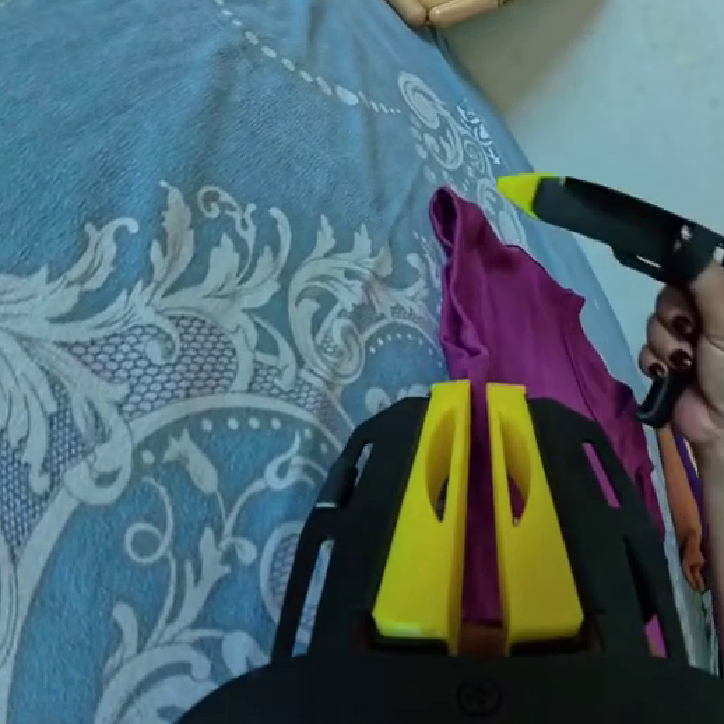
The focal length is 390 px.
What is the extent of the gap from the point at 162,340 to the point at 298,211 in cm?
11.2

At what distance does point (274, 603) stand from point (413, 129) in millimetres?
421

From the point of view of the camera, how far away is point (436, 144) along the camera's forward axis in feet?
1.339

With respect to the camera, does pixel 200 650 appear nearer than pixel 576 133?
Yes

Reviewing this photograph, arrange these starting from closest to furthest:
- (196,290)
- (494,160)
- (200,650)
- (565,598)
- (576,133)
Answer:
(565,598), (200,650), (196,290), (494,160), (576,133)

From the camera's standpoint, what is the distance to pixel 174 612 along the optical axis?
4.13 inches

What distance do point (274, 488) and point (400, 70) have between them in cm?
49.3

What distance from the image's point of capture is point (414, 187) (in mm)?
327

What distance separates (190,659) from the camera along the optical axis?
3.94 inches

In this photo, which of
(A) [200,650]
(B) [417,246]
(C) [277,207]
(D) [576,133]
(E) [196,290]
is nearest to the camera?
(A) [200,650]

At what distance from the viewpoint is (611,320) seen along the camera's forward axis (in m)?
0.830

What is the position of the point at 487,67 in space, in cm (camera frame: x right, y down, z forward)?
(21.4, -62.9, 67.4)

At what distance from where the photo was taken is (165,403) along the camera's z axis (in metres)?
0.134

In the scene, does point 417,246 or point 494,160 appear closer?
point 417,246

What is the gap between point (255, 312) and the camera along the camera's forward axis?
0.176 meters

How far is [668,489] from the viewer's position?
825 millimetres

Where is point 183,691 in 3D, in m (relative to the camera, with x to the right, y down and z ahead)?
(-0.065, 0.098, 0.093)

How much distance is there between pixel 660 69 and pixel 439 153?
0.634 m

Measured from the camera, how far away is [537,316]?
1.367 ft

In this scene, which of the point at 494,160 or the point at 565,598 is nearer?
the point at 565,598

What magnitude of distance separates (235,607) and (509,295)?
360mm

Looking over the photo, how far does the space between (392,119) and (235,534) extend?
37.4 centimetres

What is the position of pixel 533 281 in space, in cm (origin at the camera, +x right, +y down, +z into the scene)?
(19.6, -9.9, 42.4)
